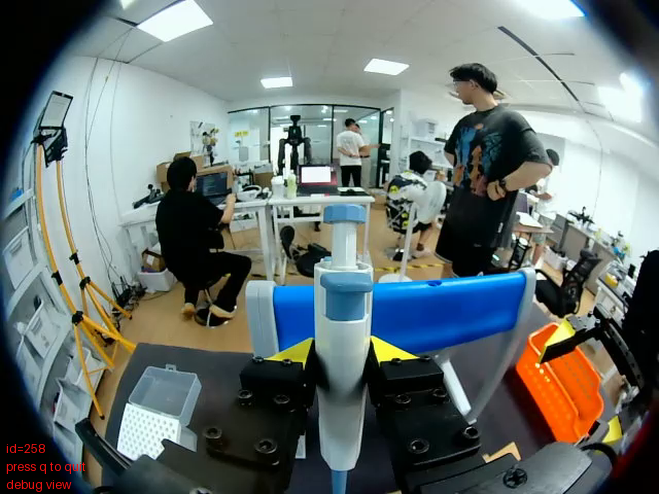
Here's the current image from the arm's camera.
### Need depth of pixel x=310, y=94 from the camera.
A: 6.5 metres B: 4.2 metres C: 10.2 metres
B: 4.2 metres

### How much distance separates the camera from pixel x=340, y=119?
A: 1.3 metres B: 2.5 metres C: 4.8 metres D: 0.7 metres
C: 4.8 metres

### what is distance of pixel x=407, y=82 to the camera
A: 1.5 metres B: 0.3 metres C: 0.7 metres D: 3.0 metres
D: 3.0 metres

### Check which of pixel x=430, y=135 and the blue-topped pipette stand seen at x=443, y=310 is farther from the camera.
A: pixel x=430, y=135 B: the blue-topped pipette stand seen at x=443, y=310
A: pixel x=430, y=135

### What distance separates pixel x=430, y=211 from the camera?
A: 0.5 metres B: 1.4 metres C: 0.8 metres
B: 1.4 metres

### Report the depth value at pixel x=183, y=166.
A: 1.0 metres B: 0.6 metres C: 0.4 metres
A: 1.0 metres

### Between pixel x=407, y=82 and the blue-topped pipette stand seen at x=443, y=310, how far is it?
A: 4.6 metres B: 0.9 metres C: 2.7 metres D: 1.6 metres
A: 4.6 metres

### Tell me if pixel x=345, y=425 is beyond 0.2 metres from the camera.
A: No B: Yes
A: No

